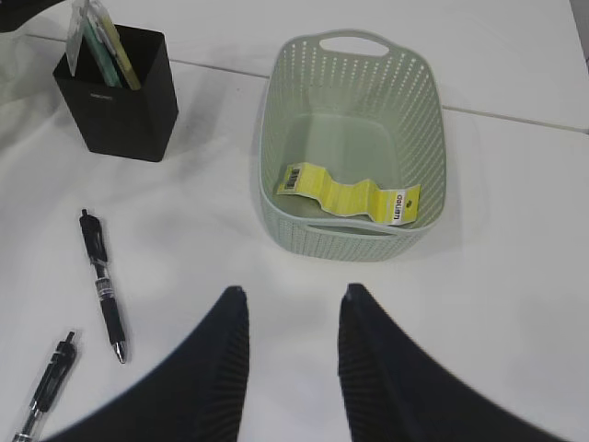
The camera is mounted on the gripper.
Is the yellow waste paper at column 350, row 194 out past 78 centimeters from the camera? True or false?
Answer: False.
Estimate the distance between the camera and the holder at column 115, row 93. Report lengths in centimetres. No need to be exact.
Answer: 38 centimeters.
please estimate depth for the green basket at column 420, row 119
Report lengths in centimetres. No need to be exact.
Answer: 44 centimeters.
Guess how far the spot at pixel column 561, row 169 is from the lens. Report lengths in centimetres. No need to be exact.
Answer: 49 centimeters.
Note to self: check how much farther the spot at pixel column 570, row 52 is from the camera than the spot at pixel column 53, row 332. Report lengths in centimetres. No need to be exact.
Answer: 23 centimeters.
